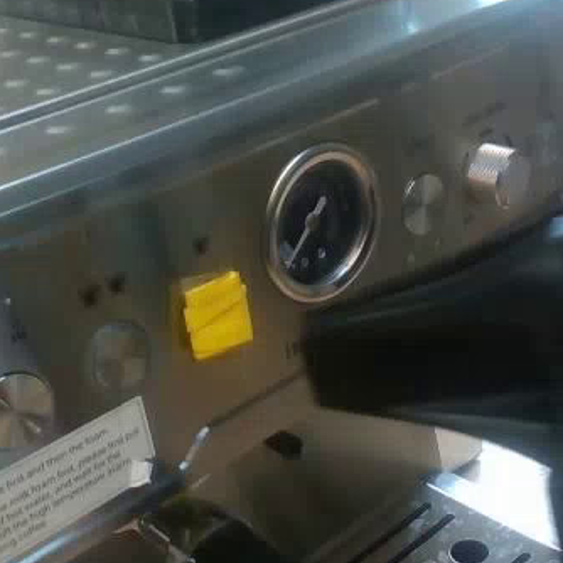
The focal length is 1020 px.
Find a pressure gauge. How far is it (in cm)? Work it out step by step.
Pixel: (324, 198)
Endpoints: (319, 301), (325, 145)
Apparent span = √((325 - 319)² + (301 - 145)²) = 156 px
Physical span ≈ 4.4 cm
Distance from the camera = focal length × physical span / apparent span = 1020 × 4.4 / 156 = 28.8 cm
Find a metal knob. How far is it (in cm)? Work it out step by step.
Pixel: (498, 176)
Endpoints: (490, 200), (507, 148)
Apparent span = √((507 - 490)² + (200 - 148)²) = 55 px
Physical span ≈ 1.7 cm
Distance from the camera = focal length × physical span / apparent span = 1020 × 1.7 / 55 = 31.5 cm
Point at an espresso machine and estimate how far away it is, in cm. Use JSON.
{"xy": [41, 278], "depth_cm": 23.1}
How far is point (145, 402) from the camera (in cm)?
26.4
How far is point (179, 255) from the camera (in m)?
0.256
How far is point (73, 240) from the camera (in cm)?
23.4
